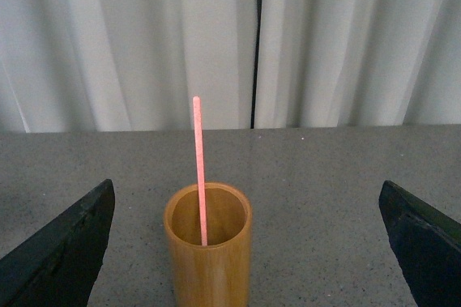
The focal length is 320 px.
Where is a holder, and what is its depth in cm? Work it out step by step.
Location: (207, 275)
Edges: (168, 244), (250, 244)
Span in the image = 250 - 168 = 82 px
True span ~ 7.1 cm
Depth = focal length * true span / span in the image = 320 * 7.1 / 82 = 27.7 cm
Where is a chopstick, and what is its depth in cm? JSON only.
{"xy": [199, 169], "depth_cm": 31.2}
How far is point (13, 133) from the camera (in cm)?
68.9
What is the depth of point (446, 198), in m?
0.479
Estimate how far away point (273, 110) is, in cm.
63.5
